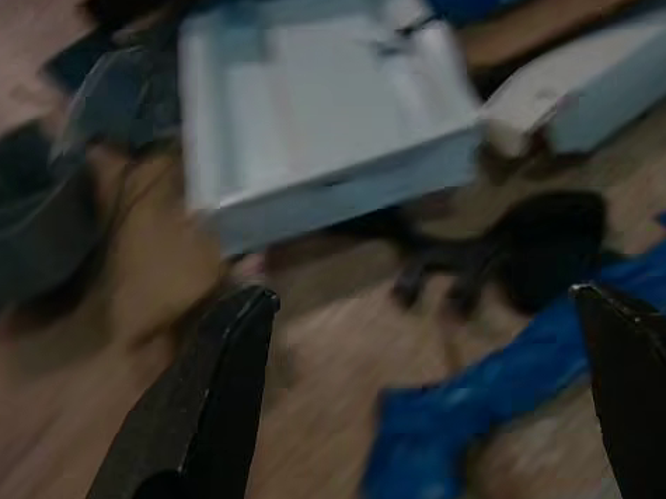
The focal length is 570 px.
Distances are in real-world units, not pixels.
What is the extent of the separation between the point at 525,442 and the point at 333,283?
3.55 inches

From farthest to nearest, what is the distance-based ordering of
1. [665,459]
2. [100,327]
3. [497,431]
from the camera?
1. [100,327]
2. [497,431]
3. [665,459]

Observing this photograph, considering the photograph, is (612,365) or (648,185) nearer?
(612,365)

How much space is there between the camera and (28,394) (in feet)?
0.773

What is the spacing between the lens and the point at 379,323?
20.4 centimetres

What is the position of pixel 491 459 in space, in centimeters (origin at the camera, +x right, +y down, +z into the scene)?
(4.6, 6.0, 16.4)

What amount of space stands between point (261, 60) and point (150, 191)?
78 mm

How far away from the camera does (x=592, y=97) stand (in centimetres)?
20.3

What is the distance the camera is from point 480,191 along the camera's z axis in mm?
222

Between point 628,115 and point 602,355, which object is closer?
point 602,355

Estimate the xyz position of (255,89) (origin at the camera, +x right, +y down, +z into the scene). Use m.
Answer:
(-0.033, -0.069, 0.247)

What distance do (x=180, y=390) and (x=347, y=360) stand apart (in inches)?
5.03

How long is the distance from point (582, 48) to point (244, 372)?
191 mm

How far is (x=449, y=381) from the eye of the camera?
0.176 m

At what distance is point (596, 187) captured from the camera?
207 millimetres

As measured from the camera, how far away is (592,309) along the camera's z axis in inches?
3.83

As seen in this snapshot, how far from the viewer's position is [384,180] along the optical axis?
0.681 feet
